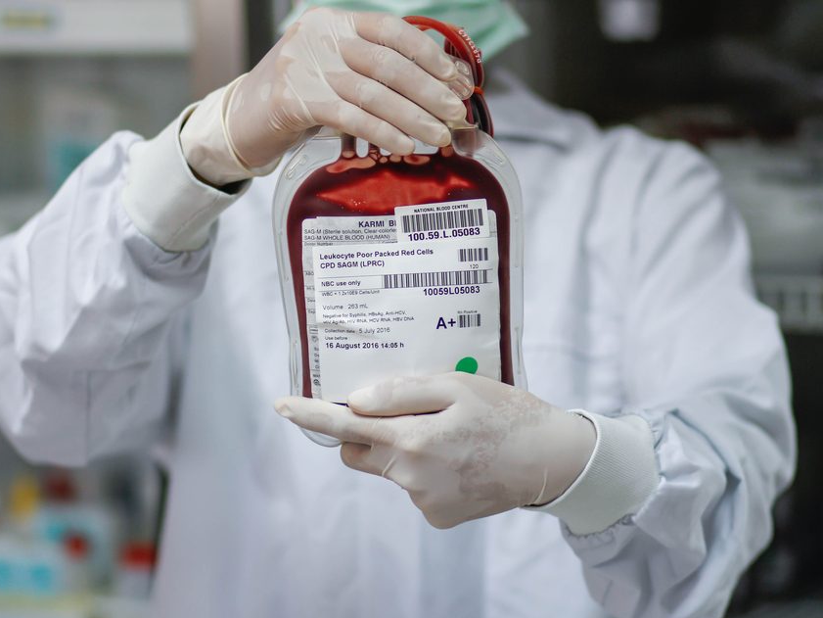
the blood bag label at column 400, row 296 real width: 11 cm.
Distance (the blood bag label at column 400, row 296, the white lab coat cuff at column 171, row 193): 20 cm.
the blood bag at column 402, row 255 span across: 14 cm.
